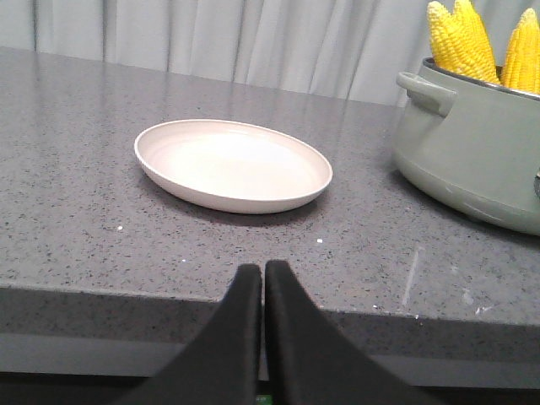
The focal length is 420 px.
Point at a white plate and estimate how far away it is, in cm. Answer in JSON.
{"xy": [234, 163], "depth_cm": 44.7}
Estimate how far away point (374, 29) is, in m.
0.818
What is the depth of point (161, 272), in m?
0.281
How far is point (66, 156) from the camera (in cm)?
41.4
